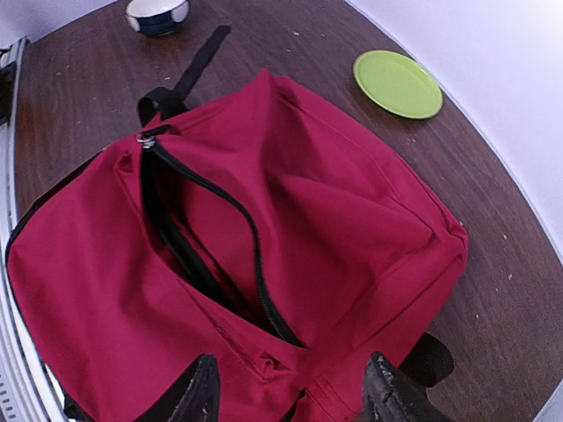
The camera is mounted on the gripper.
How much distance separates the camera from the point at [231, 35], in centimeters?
45.5
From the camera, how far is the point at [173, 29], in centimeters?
43.7
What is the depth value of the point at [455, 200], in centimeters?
36.7
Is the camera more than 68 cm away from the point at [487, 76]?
No
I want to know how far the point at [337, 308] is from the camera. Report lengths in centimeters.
20.0
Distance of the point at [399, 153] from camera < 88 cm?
Yes
